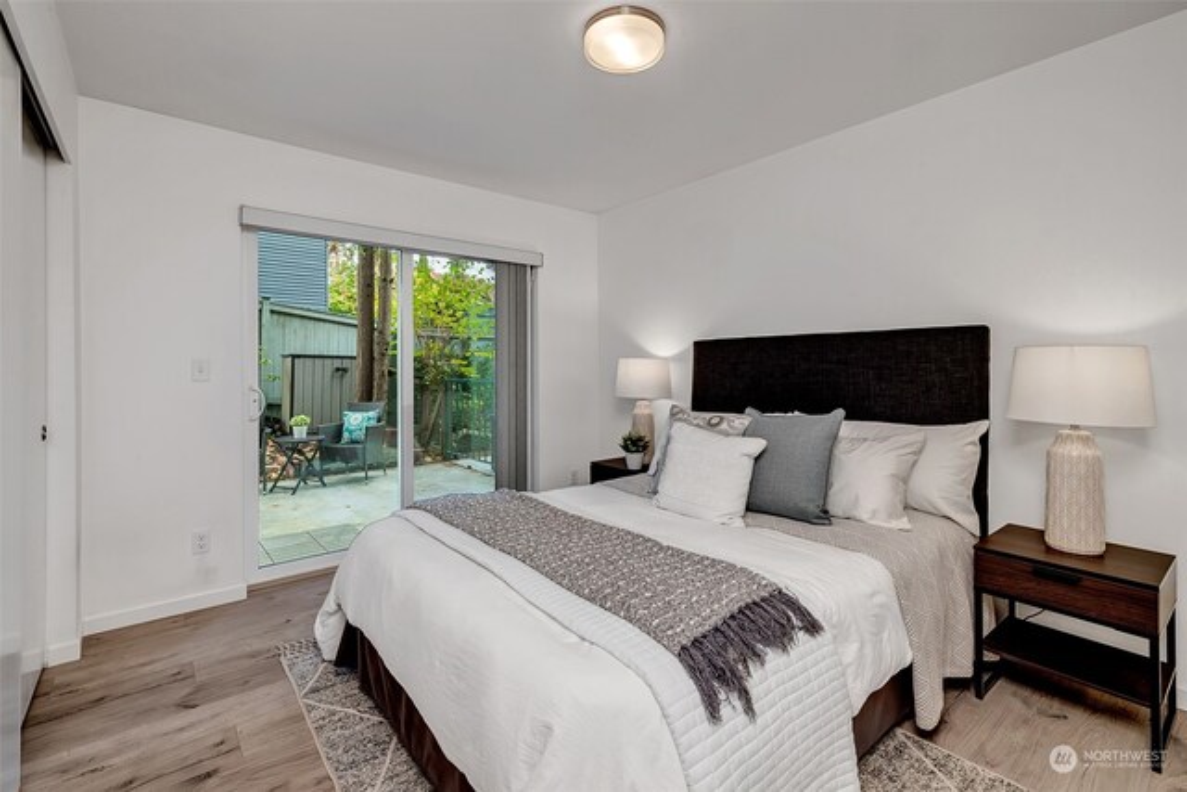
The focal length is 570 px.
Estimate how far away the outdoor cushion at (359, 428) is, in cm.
368.0
